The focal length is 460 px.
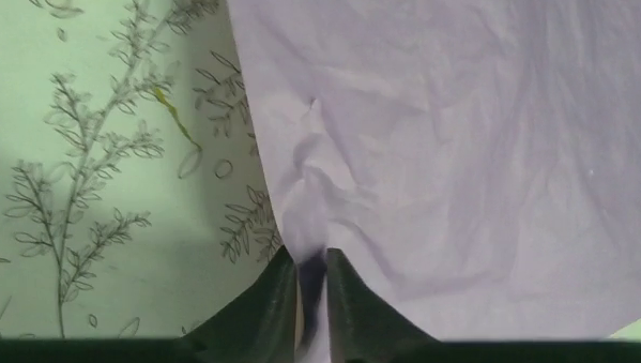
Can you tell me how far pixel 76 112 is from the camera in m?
0.13

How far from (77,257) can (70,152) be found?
0.099 feet

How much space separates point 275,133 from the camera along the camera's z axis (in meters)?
0.16

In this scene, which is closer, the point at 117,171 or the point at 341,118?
the point at 117,171

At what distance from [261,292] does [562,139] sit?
20.3 centimetres

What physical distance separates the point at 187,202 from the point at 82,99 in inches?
1.67

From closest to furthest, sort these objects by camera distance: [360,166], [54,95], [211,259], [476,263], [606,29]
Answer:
[54,95], [211,259], [360,166], [476,263], [606,29]

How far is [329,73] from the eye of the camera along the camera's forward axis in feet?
0.55

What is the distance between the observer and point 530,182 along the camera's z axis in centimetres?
23.0

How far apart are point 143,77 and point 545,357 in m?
0.13

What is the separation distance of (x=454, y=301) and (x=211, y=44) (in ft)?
0.50

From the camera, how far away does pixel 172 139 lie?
0.14m

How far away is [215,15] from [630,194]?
0.27 meters

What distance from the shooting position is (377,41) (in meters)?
0.18

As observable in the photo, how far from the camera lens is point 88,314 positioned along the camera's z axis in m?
0.13

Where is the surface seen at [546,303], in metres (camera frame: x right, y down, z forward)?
(0.124, 0.067, 0.249)

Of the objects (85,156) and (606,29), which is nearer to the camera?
(85,156)

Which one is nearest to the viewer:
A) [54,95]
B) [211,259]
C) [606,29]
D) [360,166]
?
[54,95]

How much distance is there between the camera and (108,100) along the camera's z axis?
0.13 m

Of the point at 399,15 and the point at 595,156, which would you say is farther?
the point at 595,156

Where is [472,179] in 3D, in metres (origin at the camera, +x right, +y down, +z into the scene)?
(0.069, -0.001, 0.209)

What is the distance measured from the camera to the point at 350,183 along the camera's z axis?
174 millimetres

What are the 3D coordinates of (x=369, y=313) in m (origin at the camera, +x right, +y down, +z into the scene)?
(0.010, 0.026, 0.090)
